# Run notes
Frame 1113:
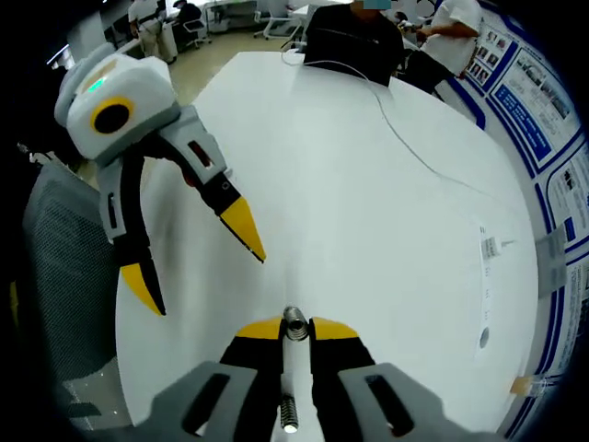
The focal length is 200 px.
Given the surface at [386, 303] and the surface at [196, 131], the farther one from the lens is the surface at [386, 303].
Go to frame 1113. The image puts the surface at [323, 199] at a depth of 9.2 inches.
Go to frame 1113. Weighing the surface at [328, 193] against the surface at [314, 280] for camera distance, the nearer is the surface at [314, 280].
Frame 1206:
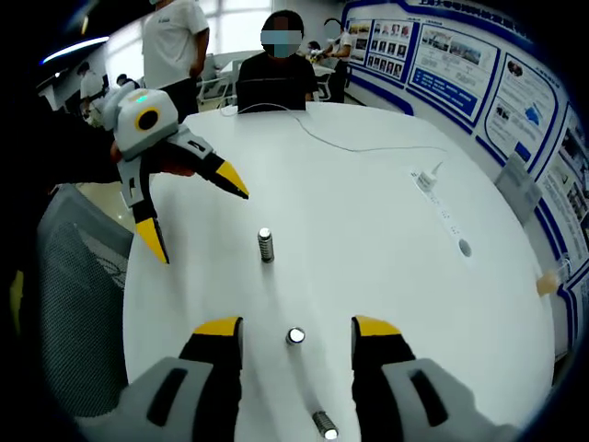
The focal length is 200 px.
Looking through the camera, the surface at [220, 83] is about 69.4 inches away.
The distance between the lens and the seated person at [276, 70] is 27.1 inches.
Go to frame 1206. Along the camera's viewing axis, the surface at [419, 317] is 8.1 inches out.
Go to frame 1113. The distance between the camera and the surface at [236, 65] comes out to 13.5 inches.
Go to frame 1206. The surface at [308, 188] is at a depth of 13.0 inches.
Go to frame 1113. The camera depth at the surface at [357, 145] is 10.7 inches.
